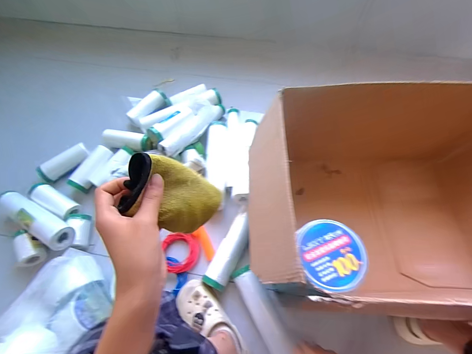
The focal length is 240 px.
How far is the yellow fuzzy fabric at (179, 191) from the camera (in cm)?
28.6
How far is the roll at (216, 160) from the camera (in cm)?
84.5
